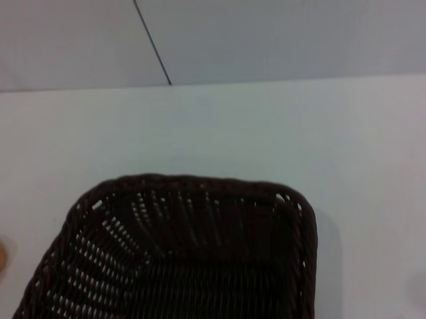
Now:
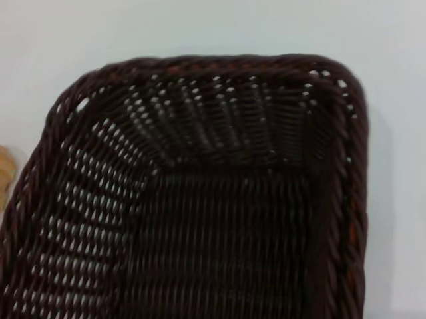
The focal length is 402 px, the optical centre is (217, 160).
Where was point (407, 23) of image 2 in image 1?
[340, 149]
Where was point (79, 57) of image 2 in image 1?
[71, 158]
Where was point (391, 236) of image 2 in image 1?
out of view
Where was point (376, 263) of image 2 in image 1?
out of view
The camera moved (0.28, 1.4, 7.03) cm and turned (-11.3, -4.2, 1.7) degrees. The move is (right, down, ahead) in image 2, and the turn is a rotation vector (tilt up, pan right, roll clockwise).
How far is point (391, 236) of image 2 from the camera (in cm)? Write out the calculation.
In image 1: out of view, so can't triangulate
Depth: about 26.4 cm
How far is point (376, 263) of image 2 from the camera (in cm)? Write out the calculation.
In image 1: out of view, so can't triangulate
Depth: about 26.0 cm
